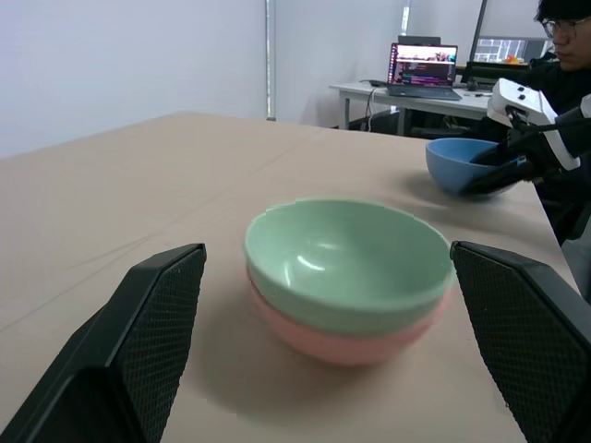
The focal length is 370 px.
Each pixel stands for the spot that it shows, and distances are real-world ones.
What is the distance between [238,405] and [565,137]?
1.320ft

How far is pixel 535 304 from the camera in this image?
0.224 ft

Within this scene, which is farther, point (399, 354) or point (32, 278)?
point (32, 278)

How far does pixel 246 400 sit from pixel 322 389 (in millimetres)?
47

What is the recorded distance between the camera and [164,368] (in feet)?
0.238

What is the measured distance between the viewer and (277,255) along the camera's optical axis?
0.285 metres

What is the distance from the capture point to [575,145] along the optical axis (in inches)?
14.62

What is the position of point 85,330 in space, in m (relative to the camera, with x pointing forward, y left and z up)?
(0.062, 0.036, -0.019)

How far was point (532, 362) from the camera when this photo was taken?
0.069 m

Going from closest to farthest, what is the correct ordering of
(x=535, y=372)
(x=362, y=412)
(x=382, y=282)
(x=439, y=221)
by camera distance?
(x=535, y=372)
(x=362, y=412)
(x=382, y=282)
(x=439, y=221)

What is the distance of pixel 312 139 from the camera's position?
0.769m

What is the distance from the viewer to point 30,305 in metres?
0.297

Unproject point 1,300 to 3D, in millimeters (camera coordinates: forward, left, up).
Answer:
(303, 248, -66)

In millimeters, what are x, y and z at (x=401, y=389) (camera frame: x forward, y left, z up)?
(223, -65, -103)

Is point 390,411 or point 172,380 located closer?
point 172,380

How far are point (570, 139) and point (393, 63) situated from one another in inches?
53.07

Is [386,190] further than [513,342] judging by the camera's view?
Yes

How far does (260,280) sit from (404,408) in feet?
0.371

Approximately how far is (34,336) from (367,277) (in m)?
0.255

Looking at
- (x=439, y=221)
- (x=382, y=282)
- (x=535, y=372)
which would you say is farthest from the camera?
(x=439, y=221)

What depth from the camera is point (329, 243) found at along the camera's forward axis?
1.009 ft

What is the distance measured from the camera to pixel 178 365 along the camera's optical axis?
81mm

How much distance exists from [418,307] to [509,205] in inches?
13.74
